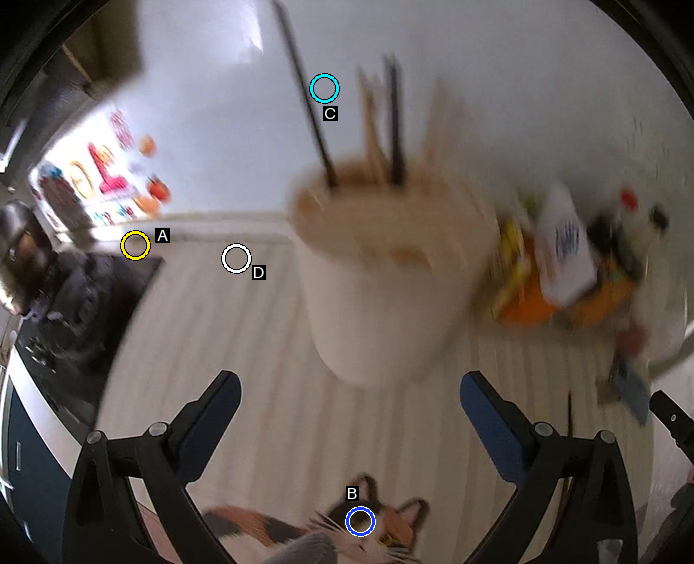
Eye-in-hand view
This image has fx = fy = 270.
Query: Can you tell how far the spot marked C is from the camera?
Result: Approximately 22.2 centimeters
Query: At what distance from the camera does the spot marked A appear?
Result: Approximately 44.4 centimeters
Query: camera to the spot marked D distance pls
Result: Approximately 40.4 centimeters
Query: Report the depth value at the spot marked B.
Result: Approximately 20.2 centimeters
